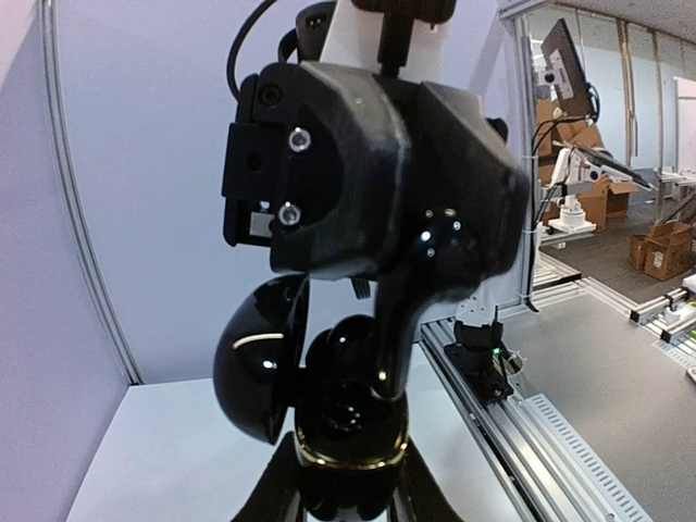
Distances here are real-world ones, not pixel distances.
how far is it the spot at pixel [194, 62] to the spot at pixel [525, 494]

Roughly 93.0 centimeters.

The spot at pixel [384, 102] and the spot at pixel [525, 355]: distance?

Somewhere around 78.3 centimeters.

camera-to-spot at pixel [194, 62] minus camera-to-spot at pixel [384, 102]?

by 55.8 centimeters

